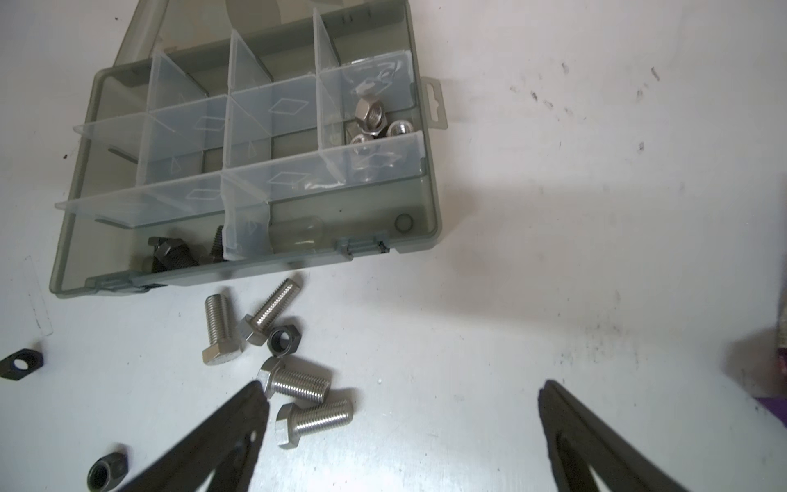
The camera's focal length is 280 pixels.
> What's the left-right separation from the fingertips to the black nut located at 285,335 (mm)?
93 mm to the left
> Quick sanity check: is the shiny silver hex-head screw located at 304,386 closer than 200 mm to the end effector tips?
yes
> What's the approach distance from the fingertips to the black nut located at 285,335 (mm)?
about 106 mm
